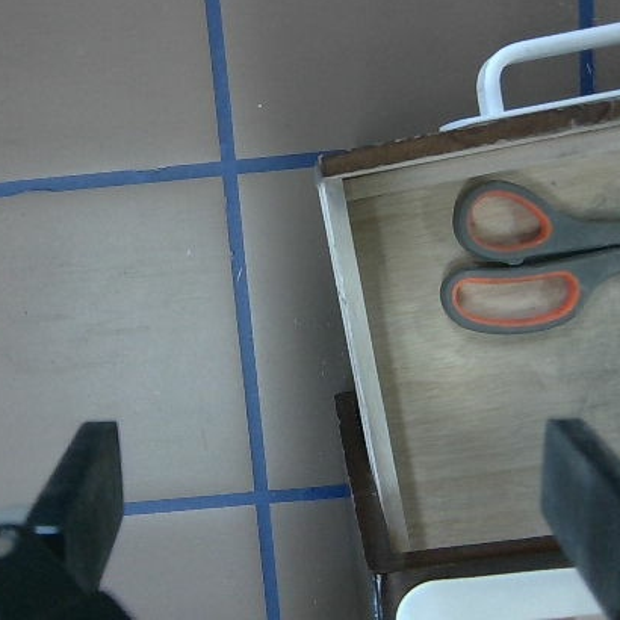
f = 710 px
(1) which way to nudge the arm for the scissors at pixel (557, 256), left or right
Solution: Right
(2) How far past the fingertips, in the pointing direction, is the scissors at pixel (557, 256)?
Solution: ~20 cm
